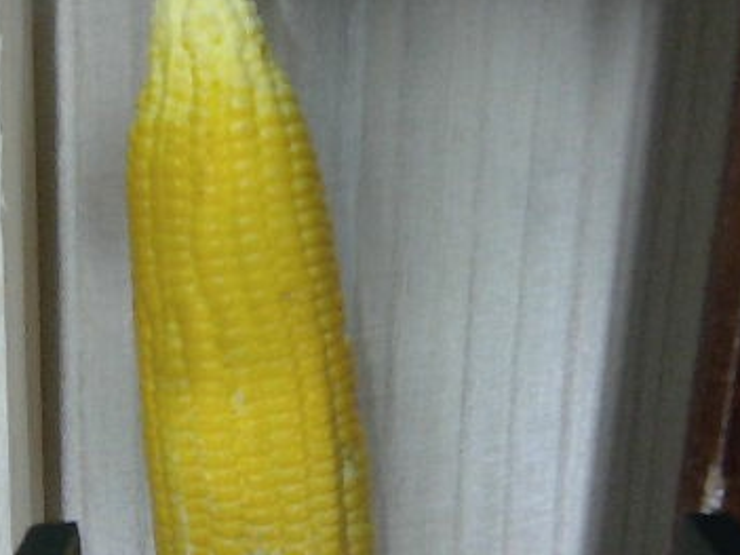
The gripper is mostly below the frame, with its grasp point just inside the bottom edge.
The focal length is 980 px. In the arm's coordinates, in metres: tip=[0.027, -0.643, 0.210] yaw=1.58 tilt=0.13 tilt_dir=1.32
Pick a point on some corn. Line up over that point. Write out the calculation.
Corn: at (256, 439)
Where the gripper would land: (327, 428)
Gap right in the image ~ -0.016 m
Gap up in the image ~ -0.001 m
Image right, in the arm's axes = (cos(yaw), sin(yaw)) = (cos(1.58), sin(1.58)) = (-0.009, 1.000)
Image up, in the arm's axes = (-sin(yaw), cos(yaw)) = (-1.000, -0.009)
Move = gap right * image right + gap up * image up = -0.016 * (-0.009, 1.000) + (-0.001) * (-1.000, -0.009) = (0.001, -0.016) m
New position = tip + move = (0.027, -0.643) + (0.001, -0.016) = (0.028, -0.659) m
Length of the move = sqrt(0.001**2 + (-0.016)**2) = 0.016 m
Lined up to begin with (within 0.02 m)? 0.016 < 0.02, so yes
